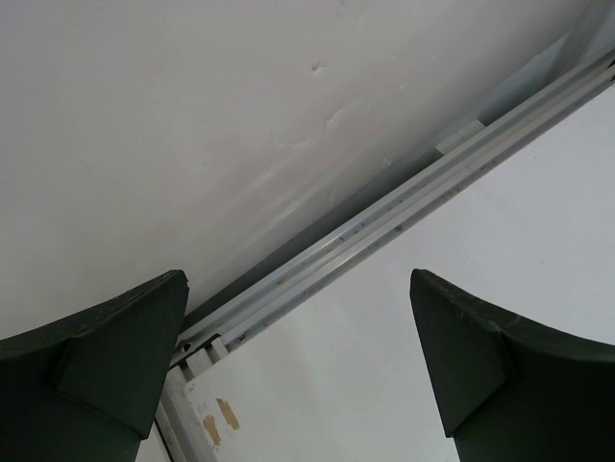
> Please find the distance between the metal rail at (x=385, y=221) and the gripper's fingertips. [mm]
279
